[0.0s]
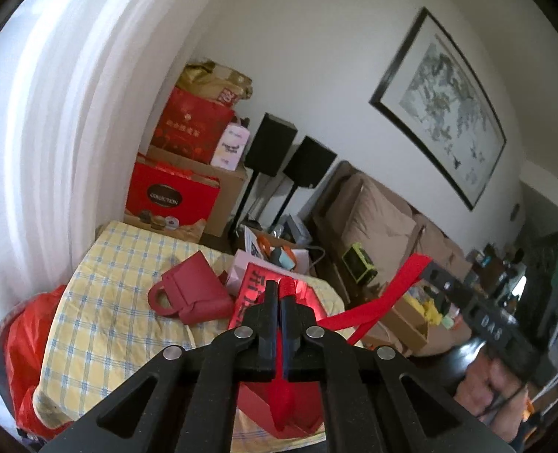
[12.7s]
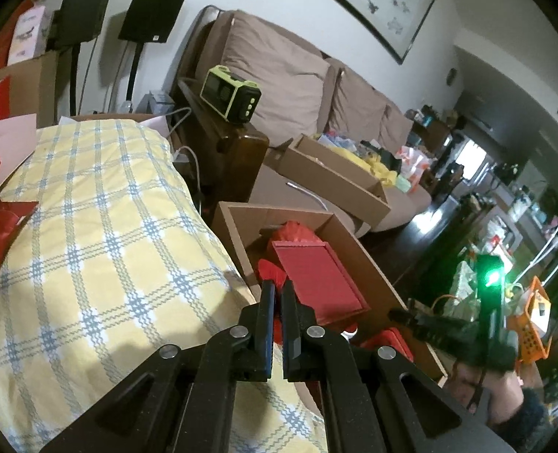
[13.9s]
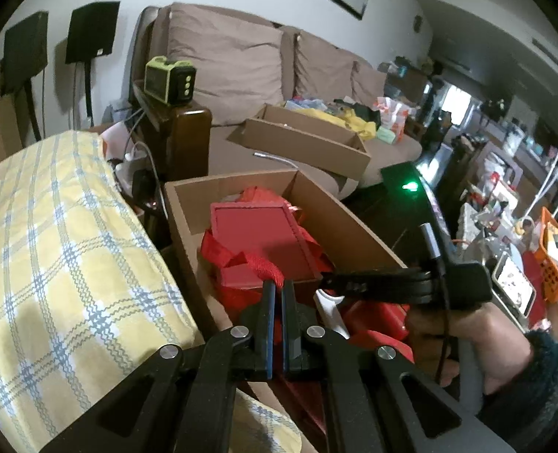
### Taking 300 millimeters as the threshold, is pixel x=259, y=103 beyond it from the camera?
yes

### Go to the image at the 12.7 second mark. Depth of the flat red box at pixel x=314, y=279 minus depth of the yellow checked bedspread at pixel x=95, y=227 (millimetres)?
The gap is 144 millimeters.

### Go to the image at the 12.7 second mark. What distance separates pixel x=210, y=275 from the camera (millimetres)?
Its depth is about 133 millimeters.

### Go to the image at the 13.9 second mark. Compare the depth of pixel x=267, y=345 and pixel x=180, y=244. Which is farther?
Probably pixel x=180, y=244.

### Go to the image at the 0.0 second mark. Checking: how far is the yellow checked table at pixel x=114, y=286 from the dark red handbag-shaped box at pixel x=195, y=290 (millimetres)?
About 147 millimeters apart.

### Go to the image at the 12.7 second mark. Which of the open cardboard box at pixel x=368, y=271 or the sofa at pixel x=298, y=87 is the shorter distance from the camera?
The open cardboard box is nearer the lens.

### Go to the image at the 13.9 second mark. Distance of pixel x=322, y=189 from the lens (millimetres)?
Pixel x=322, y=189 sits about 373 millimeters away.

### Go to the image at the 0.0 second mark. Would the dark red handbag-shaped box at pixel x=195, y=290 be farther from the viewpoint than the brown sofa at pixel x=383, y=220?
no

